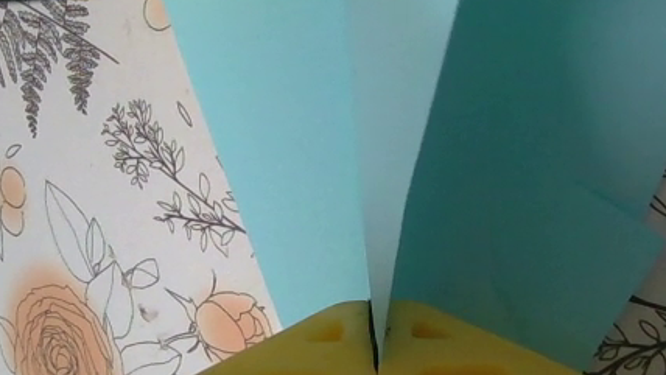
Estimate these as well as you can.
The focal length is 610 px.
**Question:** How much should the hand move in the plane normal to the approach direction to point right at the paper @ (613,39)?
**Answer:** Right by 3.2 cm, up by 4.4 cm

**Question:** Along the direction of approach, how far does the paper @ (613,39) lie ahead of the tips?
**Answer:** 0.8 cm

